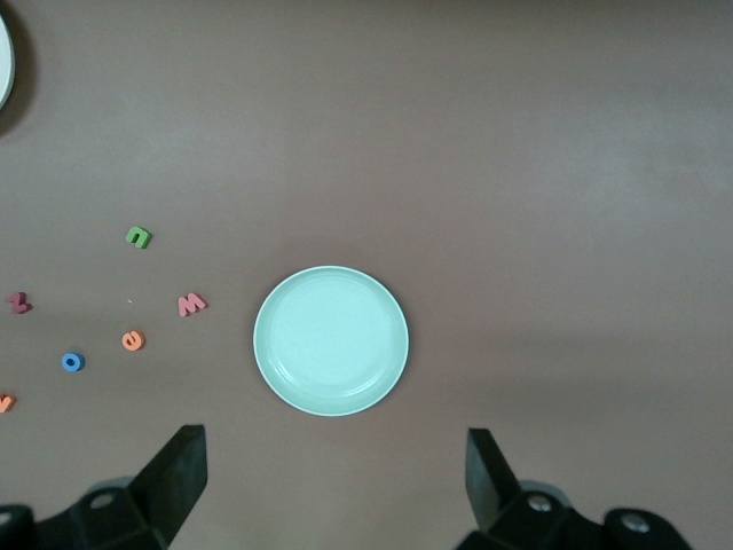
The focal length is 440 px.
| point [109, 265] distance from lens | 58.0cm |
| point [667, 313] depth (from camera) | 58.3cm |
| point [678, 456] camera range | 60.6cm |
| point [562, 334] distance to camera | 58.7cm |
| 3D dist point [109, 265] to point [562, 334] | 60.7cm |
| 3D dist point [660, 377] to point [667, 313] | 8.8cm |
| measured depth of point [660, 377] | 59.3cm |
